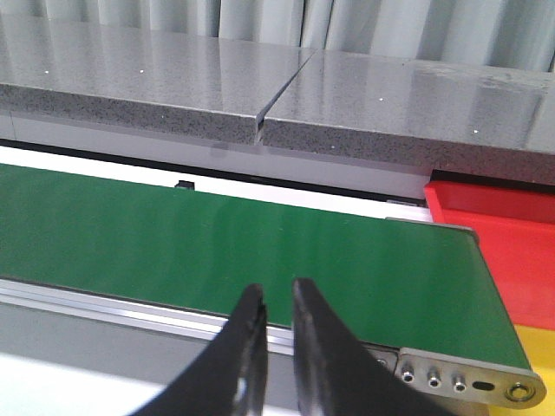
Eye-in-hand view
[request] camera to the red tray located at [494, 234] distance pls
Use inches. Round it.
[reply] 20 in
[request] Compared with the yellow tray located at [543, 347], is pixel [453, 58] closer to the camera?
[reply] No
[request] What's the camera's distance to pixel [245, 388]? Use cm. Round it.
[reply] 8 cm
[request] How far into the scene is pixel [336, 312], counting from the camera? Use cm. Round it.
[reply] 26 cm
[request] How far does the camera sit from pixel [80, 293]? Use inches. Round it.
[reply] 11 in
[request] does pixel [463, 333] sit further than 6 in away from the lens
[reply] Yes
